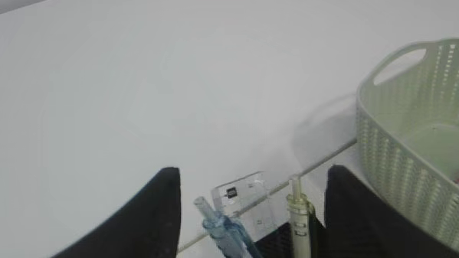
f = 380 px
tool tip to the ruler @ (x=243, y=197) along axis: 5.7 cm.
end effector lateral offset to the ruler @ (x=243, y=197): 0.4 cm to the left.
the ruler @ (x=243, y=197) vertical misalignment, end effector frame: 4.3 cm down.
